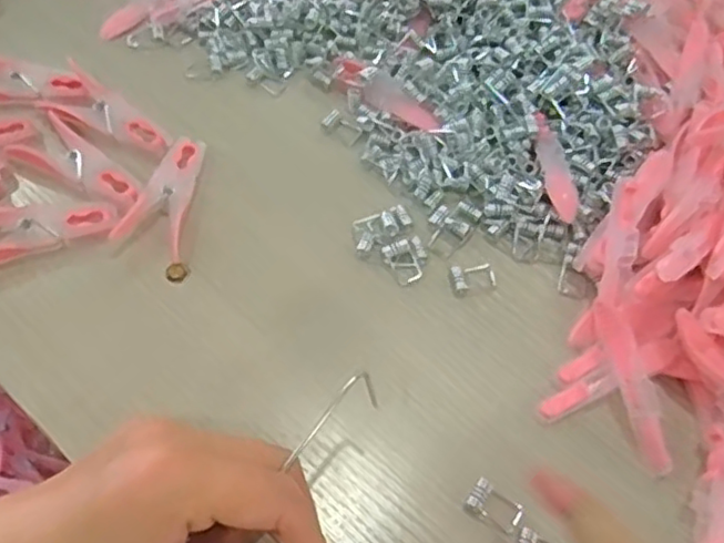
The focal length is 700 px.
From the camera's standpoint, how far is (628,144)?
0.40 meters

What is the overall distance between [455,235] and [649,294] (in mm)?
99

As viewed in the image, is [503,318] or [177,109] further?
[177,109]

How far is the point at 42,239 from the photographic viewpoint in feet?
1.12

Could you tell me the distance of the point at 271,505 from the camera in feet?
0.78

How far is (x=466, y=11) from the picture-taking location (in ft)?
1.47

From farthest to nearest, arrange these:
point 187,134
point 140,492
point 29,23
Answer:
point 29,23 > point 187,134 > point 140,492

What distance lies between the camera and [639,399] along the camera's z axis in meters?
0.32

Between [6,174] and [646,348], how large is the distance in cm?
33.6

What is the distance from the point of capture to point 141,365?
321 mm

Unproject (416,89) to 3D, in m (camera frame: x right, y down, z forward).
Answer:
(0.032, -0.107, 0.412)

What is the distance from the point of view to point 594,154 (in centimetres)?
39.7

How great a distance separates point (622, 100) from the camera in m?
0.41

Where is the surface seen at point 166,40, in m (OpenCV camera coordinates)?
(-0.122, -0.145, 0.431)

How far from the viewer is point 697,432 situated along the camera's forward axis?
1.086ft

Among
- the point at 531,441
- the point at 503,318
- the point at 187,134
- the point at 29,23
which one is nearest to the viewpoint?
the point at 531,441

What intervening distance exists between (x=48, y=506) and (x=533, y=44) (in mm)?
362

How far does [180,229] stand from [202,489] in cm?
16.4

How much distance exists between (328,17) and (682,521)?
0.34 meters

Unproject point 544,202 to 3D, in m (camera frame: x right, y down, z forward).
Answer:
(0.098, -0.037, 0.380)

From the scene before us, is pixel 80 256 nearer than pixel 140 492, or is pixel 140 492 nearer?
pixel 140 492

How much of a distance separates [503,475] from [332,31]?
0.942ft

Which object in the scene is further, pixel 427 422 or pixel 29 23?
pixel 29 23
